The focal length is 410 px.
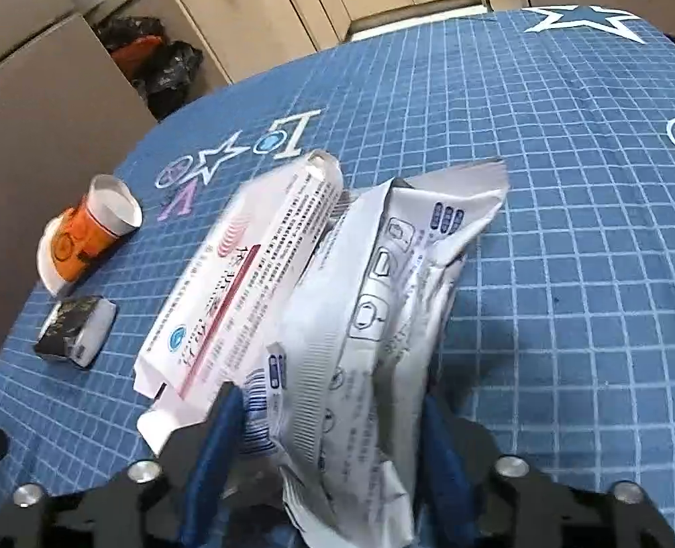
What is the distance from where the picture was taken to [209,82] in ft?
3.375

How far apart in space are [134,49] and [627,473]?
1143 mm

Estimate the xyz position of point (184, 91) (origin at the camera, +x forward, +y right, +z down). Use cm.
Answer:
(96.4, -40.3, -48.9)

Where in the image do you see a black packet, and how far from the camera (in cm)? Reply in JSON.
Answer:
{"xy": [77, 329], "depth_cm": 20.5}

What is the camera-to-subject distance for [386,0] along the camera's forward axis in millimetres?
2001

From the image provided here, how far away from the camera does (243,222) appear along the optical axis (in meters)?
0.157

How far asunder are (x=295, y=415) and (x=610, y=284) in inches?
4.46

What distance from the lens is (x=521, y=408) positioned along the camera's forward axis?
4.33 inches

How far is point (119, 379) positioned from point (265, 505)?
118 millimetres

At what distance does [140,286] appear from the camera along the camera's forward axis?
0.780ft

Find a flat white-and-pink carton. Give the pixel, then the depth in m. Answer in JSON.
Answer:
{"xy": [244, 285], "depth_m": 0.138}

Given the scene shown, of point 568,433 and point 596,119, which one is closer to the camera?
point 568,433

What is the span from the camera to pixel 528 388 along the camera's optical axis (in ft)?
0.370

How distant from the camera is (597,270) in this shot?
0.416 feet

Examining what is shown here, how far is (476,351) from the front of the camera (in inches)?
5.05

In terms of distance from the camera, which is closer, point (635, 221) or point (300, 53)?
point (635, 221)

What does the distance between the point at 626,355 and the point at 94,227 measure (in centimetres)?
31.6

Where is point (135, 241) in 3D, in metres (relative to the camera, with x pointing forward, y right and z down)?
(0.283, -0.152, -0.025)

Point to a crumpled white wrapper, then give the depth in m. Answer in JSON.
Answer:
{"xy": [372, 331], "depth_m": 0.104}

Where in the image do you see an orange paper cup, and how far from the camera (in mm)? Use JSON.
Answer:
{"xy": [87, 231], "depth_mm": 261}

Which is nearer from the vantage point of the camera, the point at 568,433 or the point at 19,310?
the point at 568,433
